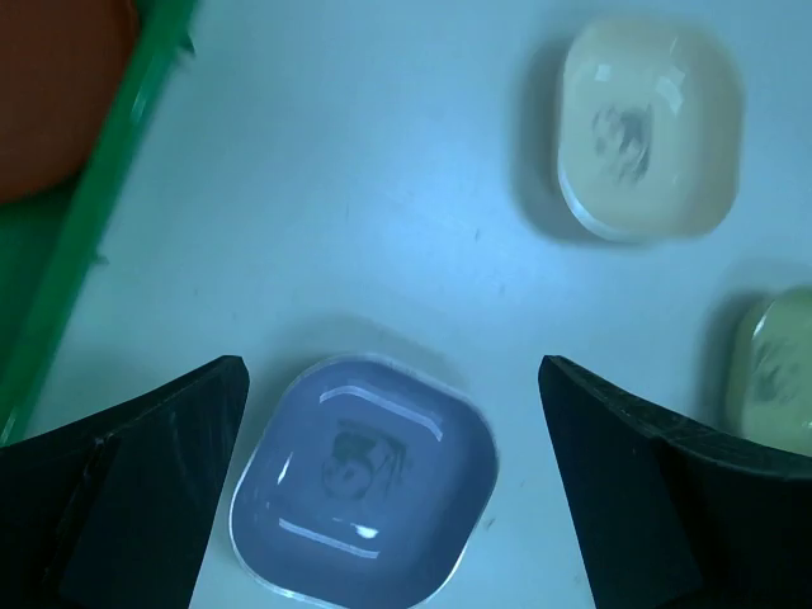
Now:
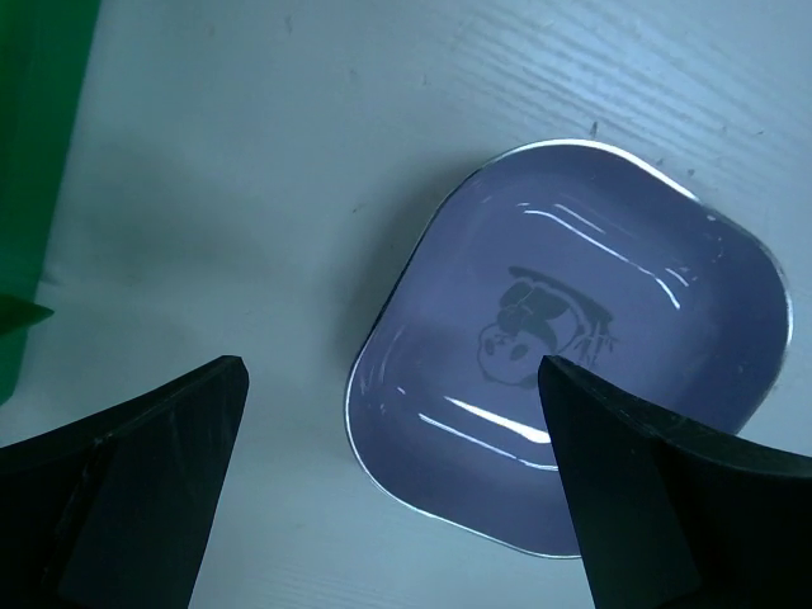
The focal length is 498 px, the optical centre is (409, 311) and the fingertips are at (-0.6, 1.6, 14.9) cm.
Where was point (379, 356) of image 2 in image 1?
[255, 479]
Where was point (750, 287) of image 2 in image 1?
[472, 430]
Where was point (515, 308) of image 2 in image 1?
[343, 446]
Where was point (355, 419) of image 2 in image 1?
[236, 523]
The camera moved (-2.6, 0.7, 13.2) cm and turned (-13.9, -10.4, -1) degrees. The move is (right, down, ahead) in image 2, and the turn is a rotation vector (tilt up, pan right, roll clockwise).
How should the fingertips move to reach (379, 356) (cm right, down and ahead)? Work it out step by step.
Match in image 1: (255, 479)
Lens distortion: small, but the parallax is too slight for a reliable depth
Depth by eye ≈ 19.6 cm
Right of the camera = (x − centre x) × depth ÷ focal length = (379 − 409) × 19.6 ÷ 498 = -1.2 cm
Down from the camera = (y − centre y) × depth ÷ focal length = (356 − 311) × 19.6 ÷ 498 = 1.8 cm
Offset = (right, down, depth) − fingertips = (-1.2, 1.8, 19.6) − (-0.6, 1.6, 14.9) = (-0.6, 0.2, 4.7) cm
Between the fingers? no
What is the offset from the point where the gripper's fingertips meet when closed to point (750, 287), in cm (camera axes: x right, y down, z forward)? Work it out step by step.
Match in image 1: (472, 430)
Lens distortion: small
Without the rotation = (472, 430) rotated by (13.9, 10.4, 1) degrees = (563, 311)
Shift in x = 563 − 750 = -187 px
Pixels from centre = 563 − 409 = 154 px
Depth = (focal length × move right − pixels from centre × move ahead) ÷ shift = (498 × (-2.6) − 154 × 13.2) ÷ (-187) = (-1294.8 − 2032.8) ÷ (-187) = -3327.6 ÷ (-187) = 17.8 cm
Right of the camera ≈ 12.4 cm
Down from the camera ≈ -0.9 cm
Offset = (right, down, depth) − fingertips = (12.4, -0.9, 17.8) − (-0.6, 1.6, 14.9) = (13.0, -2.5, 2.9) cm
Between the fingers? no
